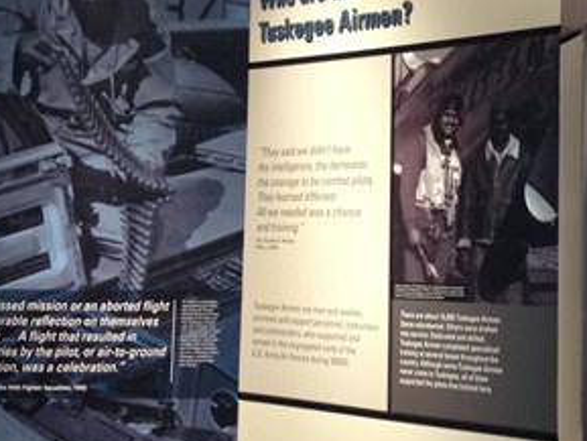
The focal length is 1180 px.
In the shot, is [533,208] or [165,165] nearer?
[533,208]

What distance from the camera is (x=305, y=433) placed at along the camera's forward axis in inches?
230

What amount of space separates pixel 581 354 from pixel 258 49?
252 centimetres

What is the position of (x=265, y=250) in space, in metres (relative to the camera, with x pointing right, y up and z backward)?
(-0.14, -0.15, -6.09)

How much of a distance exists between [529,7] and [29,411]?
3318 mm

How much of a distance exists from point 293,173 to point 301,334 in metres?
0.80

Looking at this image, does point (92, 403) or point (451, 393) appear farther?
point (92, 403)

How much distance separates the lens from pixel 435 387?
206 inches

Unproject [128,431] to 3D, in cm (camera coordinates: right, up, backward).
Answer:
(-83, -108, -629)

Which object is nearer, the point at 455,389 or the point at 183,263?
the point at 455,389

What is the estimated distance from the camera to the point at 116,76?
631 centimetres

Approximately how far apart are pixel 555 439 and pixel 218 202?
229 cm

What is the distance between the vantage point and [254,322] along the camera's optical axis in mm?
6137

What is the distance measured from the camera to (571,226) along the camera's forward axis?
468cm

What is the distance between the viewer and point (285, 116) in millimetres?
6010

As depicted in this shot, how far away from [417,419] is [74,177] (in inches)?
88.8

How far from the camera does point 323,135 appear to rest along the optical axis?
19.0 feet

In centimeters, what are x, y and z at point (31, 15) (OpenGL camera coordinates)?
(-137, 108, -636)

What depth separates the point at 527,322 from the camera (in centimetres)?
490

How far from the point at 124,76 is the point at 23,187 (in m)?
0.78

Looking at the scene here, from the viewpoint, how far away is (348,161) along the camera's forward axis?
5668mm
